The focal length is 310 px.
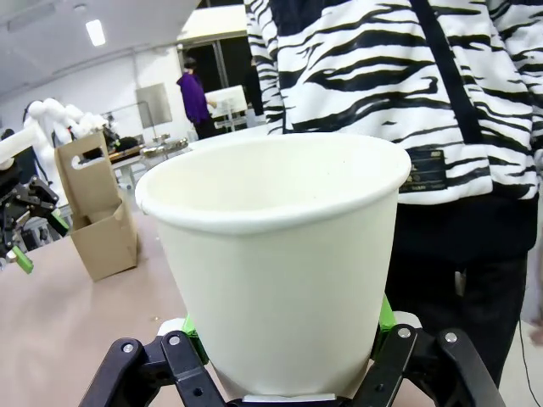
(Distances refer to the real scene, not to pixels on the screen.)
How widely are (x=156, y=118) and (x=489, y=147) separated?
6394 mm

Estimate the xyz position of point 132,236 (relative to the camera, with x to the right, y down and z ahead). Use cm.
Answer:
(-24.9, 4.8, 51.4)

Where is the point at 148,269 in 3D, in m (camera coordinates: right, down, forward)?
(-0.194, 0.093, 0.453)

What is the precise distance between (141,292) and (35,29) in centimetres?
376.7

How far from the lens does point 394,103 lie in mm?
251

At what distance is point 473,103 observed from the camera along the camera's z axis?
0.22 meters

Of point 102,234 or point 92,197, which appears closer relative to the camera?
point 102,234

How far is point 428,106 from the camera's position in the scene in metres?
0.24

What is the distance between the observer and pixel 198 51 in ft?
19.01

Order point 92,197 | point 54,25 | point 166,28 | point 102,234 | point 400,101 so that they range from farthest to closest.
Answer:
point 166,28, point 54,25, point 92,197, point 102,234, point 400,101

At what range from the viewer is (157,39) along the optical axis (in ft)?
16.37

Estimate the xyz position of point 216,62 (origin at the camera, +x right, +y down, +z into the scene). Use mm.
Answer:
(-1175, -3143, 6009)

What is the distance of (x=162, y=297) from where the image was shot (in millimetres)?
376

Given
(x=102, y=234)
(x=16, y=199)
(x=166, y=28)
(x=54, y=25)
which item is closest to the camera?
(x=16, y=199)

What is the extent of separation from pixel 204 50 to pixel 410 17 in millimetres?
6651

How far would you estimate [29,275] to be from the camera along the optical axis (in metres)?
0.51

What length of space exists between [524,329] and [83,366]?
157.7 centimetres

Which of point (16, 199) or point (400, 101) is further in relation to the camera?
point (16, 199)

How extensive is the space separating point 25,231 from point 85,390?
2038 mm

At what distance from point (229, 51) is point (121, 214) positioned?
654.3 centimetres

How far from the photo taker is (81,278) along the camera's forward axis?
1.516 feet

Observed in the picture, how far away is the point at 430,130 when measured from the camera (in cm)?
23.8
